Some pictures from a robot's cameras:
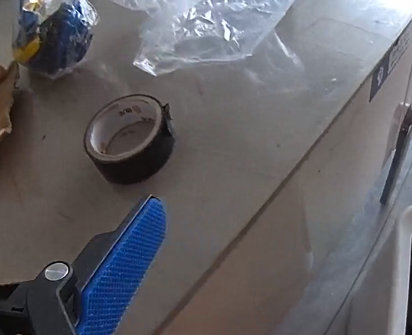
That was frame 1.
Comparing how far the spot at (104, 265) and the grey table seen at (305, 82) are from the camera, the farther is the grey table seen at (305, 82).
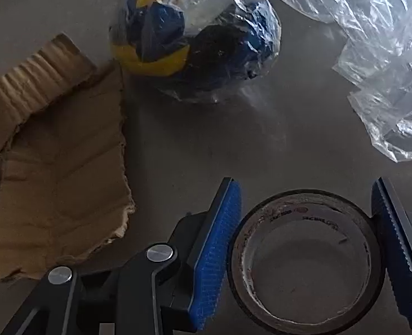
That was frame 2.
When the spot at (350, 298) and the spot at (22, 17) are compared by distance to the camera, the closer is the spot at (350, 298).
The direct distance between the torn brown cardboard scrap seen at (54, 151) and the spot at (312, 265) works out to 14.4 cm.
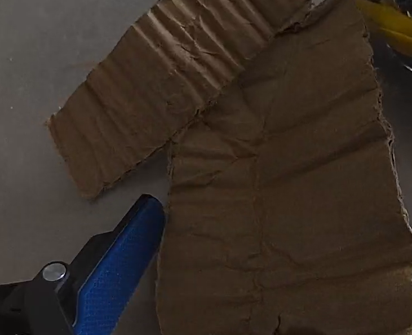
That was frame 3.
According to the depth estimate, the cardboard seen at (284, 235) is 10.5 cm from the camera.
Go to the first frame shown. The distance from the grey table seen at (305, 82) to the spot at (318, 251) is 16.2 cm.
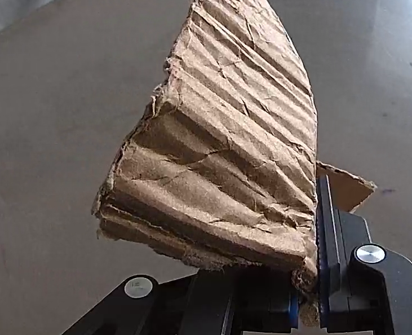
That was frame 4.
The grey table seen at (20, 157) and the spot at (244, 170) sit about 28.6 cm from each other.
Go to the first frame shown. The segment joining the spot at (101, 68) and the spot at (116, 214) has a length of 13.1 cm.
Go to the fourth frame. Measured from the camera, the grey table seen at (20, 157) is 29.6 cm away.
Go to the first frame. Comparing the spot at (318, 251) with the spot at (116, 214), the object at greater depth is the spot at (318, 251).
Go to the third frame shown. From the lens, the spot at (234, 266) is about 10.6 cm away.
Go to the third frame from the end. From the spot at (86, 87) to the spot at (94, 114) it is 2.3 cm.
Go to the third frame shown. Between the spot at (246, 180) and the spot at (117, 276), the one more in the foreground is the spot at (117, 276).
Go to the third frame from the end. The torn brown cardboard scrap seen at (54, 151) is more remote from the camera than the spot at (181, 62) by 3.8 cm.
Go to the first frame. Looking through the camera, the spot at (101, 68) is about 25.1 cm away.
